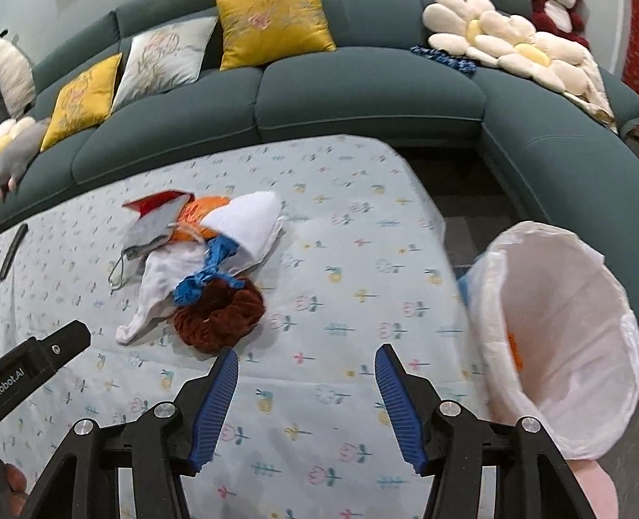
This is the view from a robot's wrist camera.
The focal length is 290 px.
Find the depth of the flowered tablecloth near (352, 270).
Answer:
285 millimeters
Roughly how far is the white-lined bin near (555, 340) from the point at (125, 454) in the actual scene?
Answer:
500 millimeters
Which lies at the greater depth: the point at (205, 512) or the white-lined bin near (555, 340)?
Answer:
The white-lined bin near (555, 340)
